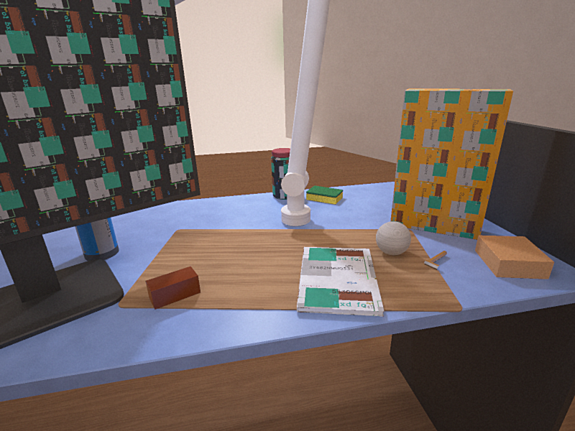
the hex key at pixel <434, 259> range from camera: 641 mm
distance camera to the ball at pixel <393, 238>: 637 mm
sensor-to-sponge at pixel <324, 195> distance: 938 mm
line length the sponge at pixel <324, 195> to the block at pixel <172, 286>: 519 mm
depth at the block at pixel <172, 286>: 541 mm
